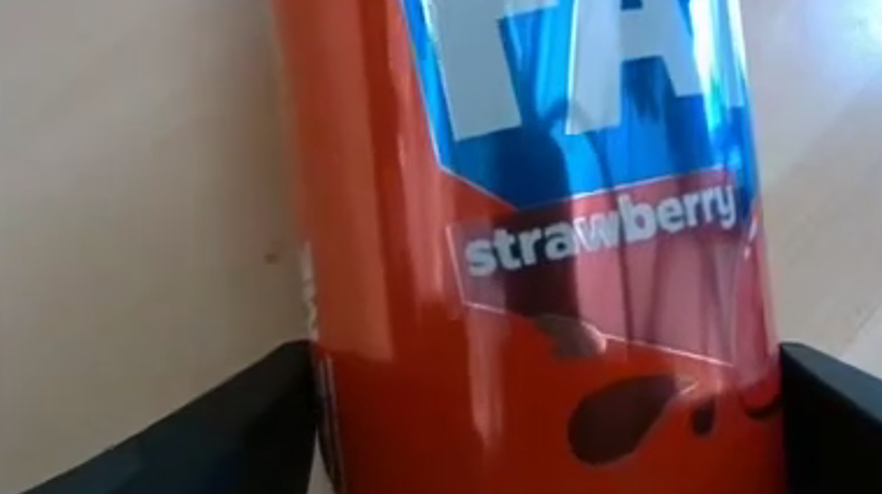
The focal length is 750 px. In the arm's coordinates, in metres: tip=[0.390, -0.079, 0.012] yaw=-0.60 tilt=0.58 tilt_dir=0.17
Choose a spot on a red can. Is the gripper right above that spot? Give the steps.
Red can: pixel (530, 260)
Going straight down, the gripper lands at: (524, 374)
Error right in the image ≈ -0.016 m
Error up in the image ≈ 0.017 m
Image right, in the arm's axes = (cos(yaw), sin(yaw)) = (cos(-0.60), sin(-0.60)) = (0.825, -0.565)
Image up, in the arm's axes = (-sin(yaw), cos(yaw)) = (0.565, 0.825)
Move = error right × image right + error up × image up = -0.016 × (0.825, -0.565) + 0.017 × (0.565, 0.825) = (-0.004, 0.023) m
New position = tip + move = (0.390, -0.079) + (-0.004, 0.023) = (0.386, -0.056) m
Distance to move = √((-0.004)² + 0.023²) = 0.023 m
Lined up (within 0.02 m)? 0.023 ≥ 0.02, so no
